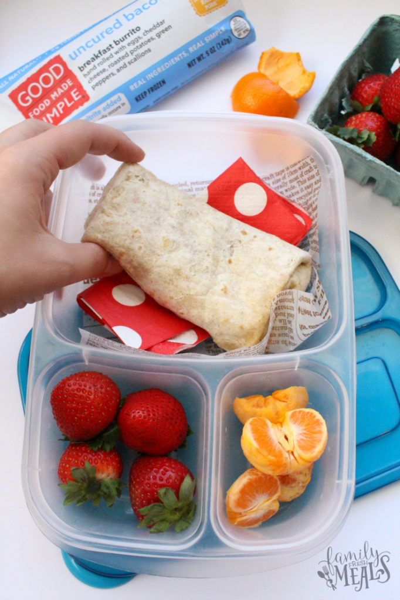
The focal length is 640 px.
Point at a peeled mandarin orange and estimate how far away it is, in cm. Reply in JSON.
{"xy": [284, 442], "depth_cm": 32.1}
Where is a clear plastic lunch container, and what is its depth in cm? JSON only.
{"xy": [202, 375], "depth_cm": 34.7}
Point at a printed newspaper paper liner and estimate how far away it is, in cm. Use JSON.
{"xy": [287, 302], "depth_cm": 34.6}
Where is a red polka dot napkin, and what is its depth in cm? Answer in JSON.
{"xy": [138, 317], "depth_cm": 36.8}
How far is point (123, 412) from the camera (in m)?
0.34
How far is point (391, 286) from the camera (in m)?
0.39
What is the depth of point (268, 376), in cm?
35.6
